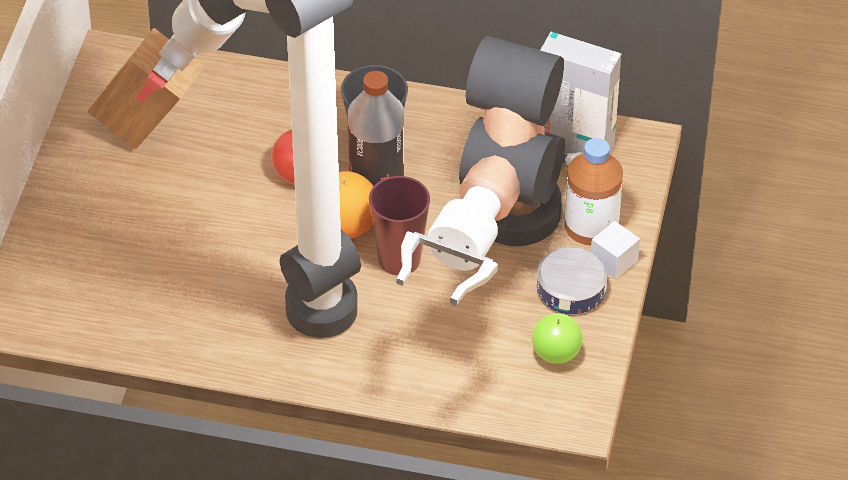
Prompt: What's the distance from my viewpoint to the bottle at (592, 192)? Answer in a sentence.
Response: Its depth is about 374 centimeters.

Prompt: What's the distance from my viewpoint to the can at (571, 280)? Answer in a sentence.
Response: Its depth is about 373 centimeters.

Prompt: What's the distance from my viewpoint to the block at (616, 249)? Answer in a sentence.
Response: Its depth is about 375 centimeters.

